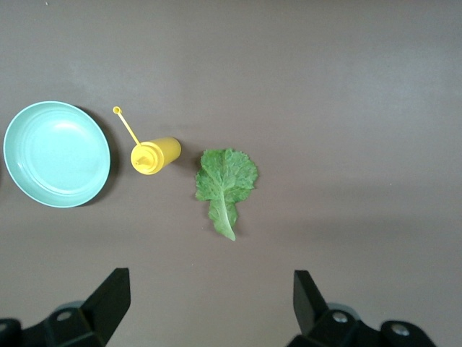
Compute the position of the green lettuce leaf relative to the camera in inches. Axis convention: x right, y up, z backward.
(-0.4, -0.1, -20.6)

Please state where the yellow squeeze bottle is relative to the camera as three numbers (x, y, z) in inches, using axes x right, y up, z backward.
(-4.4, 1.0, -15.2)

